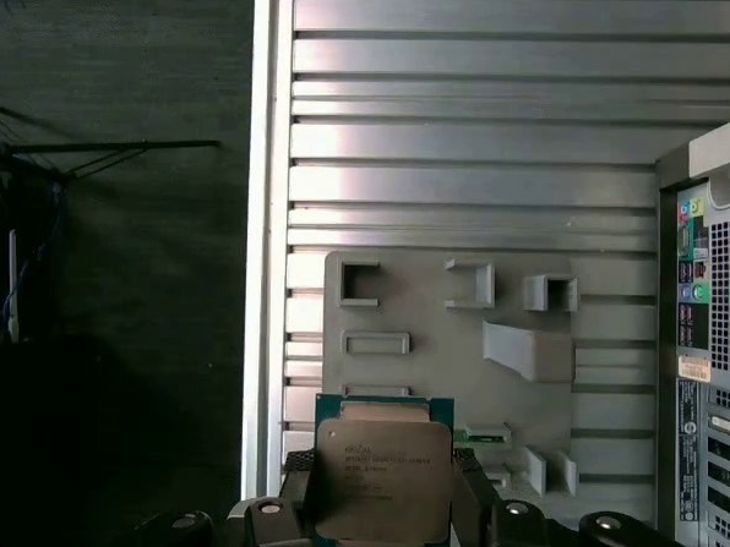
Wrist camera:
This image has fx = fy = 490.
[request] please estimate depth for the grey tray at [453, 335]
[reply] ~16.9 in
[request] Which of point [322, 147] and the cpu at [381, 486] is at the front, depth-wise?
[reply] the cpu at [381, 486]
[request] What's the distance to point [484, 351] from the camera position?
[reply] ~16.9 in
[request] What distance separates point [418, 222] from the camera?
[reply] ~17.4 in
[request] Any idea how far the cpu at [381, 486] is from the grey tray at [453, 335]?
[reply] ~11.3 in
